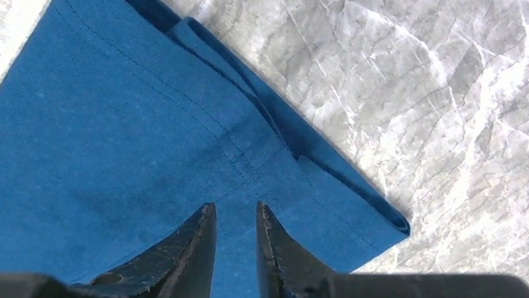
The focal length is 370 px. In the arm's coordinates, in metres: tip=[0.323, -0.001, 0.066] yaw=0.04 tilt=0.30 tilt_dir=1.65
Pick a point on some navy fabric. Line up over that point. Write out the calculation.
Navy fabric: pixel (124, 120)
Spot straight below the gripper: (239, 157)
Error right in the image ≈ -0.058 m
Error up in the image ≈ 0.015 m
Image right, in the arm's axes = (cos(yaw), sin(yaw)) = (cos(0.04), sin(0.04)) = (0.999, 0.040)
Image up, in the arm's axes = (-sin(yaw), cos(yaw)) = (-0.040, 0.999)
Move = error right · image right + error up · image up = -0.058 · (0.999, 0.040) + 0.015 · (-0.040, 0.999) = (-0.059, 0.013) m
Goal = tip + move = (0.323, -0.001) + (-0.059, 0.013) = (0.264, 0.012) m
Length of the move = √((-0.059)² + 0.013²) = 0.060 m
Lined up before the move (within 0.02 m)? 0.060 ≥ 0.02, so no
